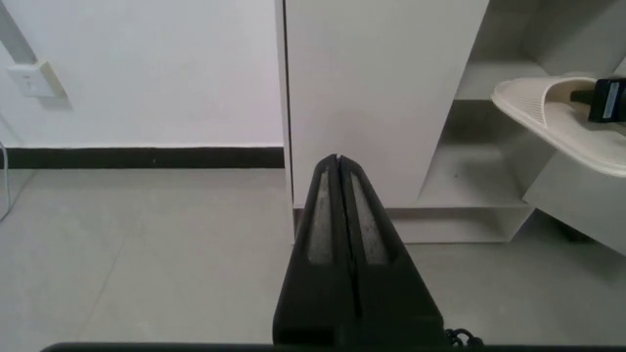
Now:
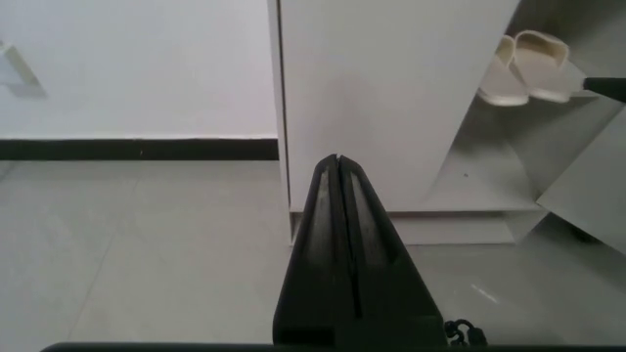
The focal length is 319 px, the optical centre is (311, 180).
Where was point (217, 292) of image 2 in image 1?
[224, 287]
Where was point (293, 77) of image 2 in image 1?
[296, 80]
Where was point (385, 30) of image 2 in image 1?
[373, 39]
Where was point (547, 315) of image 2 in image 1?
[538, 309]
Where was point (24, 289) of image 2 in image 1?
[43, 285]
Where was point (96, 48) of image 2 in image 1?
[119, 64]
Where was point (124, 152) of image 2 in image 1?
[138, 160]
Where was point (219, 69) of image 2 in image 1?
[228, 83]
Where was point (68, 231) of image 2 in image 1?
[85, 232]
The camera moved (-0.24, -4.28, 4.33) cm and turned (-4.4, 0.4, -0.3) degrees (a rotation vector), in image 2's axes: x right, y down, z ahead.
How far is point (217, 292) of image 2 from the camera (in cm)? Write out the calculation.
Same point in image 1: (224, 287)
Lens distortion: small
Without the rotation = (224, 287) rotated by (4.4, -0.4, 0.3) degrees = (223, 260)
Shift in y = 260 - 292 = -32 px
Pixels from centre = 260 - 180 = 80 px
Depth = (focal length · move down - pixels from centre · move ahead) / shift = (319 · (-4.28) - 80 · 4.33) / (-32) = (-1365.32 - 346.4) / (-32) = -1711.72 / (-32) = 53.5 cm
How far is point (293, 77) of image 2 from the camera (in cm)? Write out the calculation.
Same point in image 1: (296, 80)
Lens distortion: small
Without the rotation = (296, 80) rotated by (4.4, -0.4, 0.3) degrees = (294, 52)
Shift in y = 52 - 77 = -25 px
Pixels from centre = 52 - 180 = -128 px
Depth = (focal length · move down - pixels from centre · move ahead) / shift = (319 · (-4.28) - (-128) · 4.33) / (-25) = (-1365.32 - (-554.24)) / (-25) = -811.08 / (-25) = 32.4 cm
